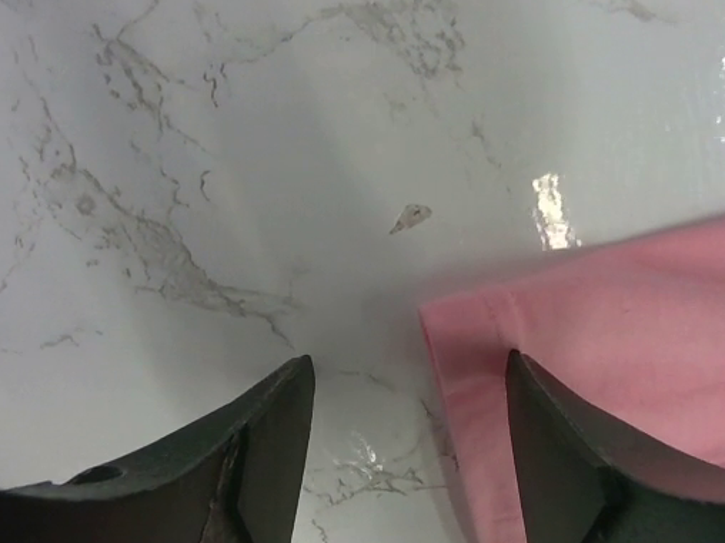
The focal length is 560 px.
1. Guess how far the pink cloth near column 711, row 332 is from the lens. Answer in a sentence.
The pink cloth sits 16.7 cm from the camera.
2. How far should you strafe to line up with the pink cloth? Answer in a sentence.
For the fingers to line up with the pink cloth, the hand should shift 9.1 cm to the right.
